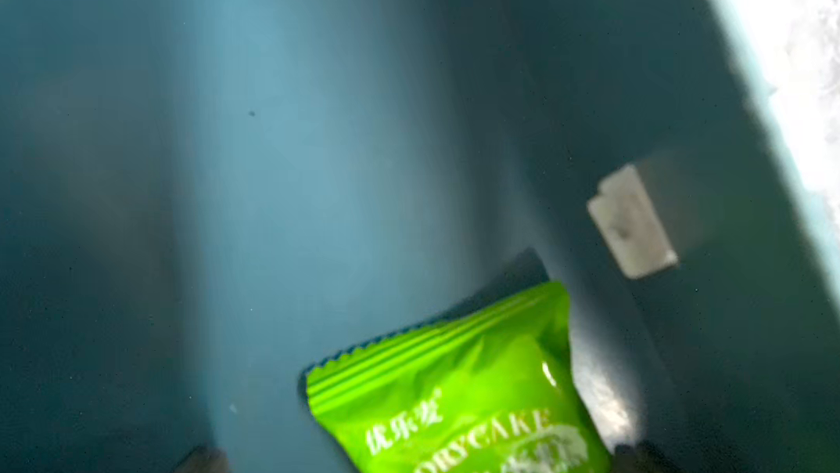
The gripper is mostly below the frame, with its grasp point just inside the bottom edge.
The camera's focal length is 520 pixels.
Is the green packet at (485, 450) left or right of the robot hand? right
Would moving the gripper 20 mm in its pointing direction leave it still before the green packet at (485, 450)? nope
